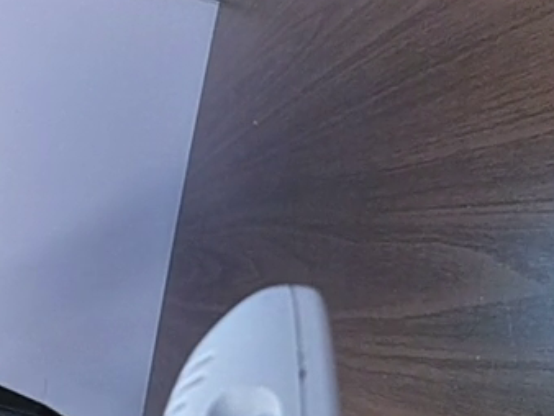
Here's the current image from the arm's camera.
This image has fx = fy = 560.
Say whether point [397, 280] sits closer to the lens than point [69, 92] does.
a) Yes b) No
a

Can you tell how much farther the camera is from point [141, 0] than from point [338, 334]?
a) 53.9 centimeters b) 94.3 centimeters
a

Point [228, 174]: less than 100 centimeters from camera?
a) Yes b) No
a

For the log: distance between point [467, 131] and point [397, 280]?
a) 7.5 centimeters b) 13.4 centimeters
a

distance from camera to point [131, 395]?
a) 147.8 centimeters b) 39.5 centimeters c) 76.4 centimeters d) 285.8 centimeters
c

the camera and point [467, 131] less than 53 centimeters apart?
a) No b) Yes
b

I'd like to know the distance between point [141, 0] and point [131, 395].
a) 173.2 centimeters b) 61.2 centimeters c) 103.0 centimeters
b

